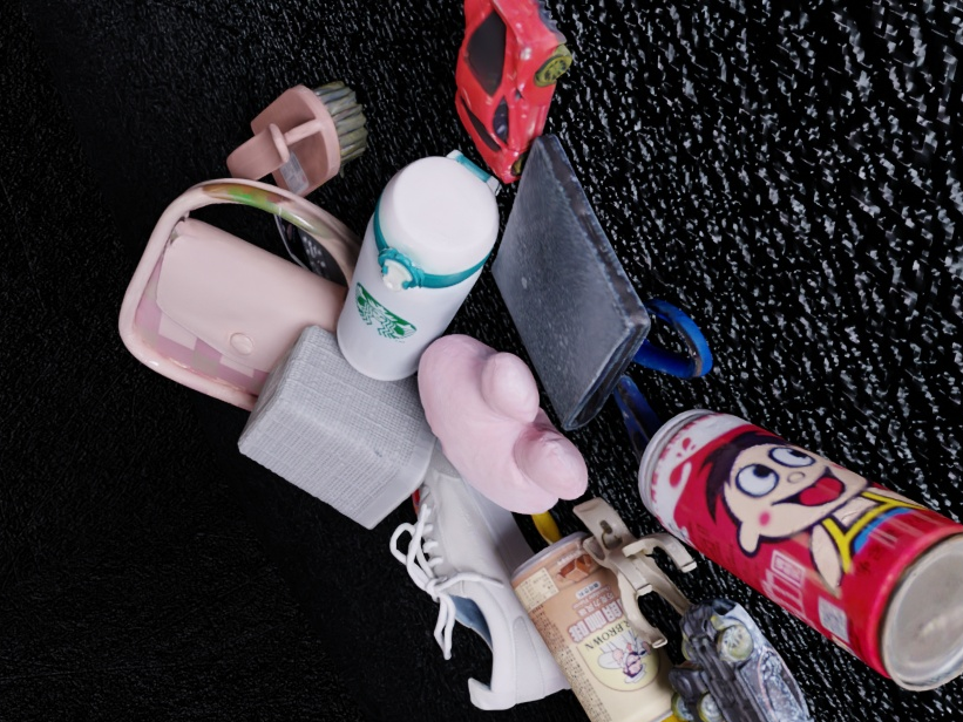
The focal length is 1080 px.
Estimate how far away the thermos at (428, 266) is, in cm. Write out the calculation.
Edge pixels: (464, 155), (367, 376)
Real size across the line of sight ≈ 13.9 cm
Size in pixels = √((464 − 367)² + (376 − 155)²) = 241 px
Depth = focal length × real size ÷ size in pixels = 1080 × 13.9 ÷ 241 = 62.3 cm
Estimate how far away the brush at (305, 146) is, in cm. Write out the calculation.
Edge pixels: (234, 178), (344, 84)
Real size across the line of sight ≈ 9.5 cm
Size in pixels = √((344 − 234)² + (178 − 84)²) = 145 px
Depth = focal length × real size ÷ size in pixels = 1080 × 9.5 ÷ 145 = 70.8 cm
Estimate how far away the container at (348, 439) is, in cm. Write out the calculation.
Edge pixels: (266, 380), (426, 475)
Real size across the line of sight ≈ 13.2 cm
Size in pixels = √((426 − 266)² + (475 − 380)²) = 186 px
Depth = focal length × real size ÷ size in pixels = 1080 × 13.2 ÷ 186 = 76.6 cm
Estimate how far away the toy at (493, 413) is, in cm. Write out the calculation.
Edge pixels: (440, 337), (546, 511)
Real size across the line of sight ≈ 11.8 cm
Size in pixels = √((546 − 440)² + (511 − 337)²) = 204 px
Depth = focal length × real size ÷ size in pixels = 1080 × 11.8 ÷ 204 = 62.5 cm
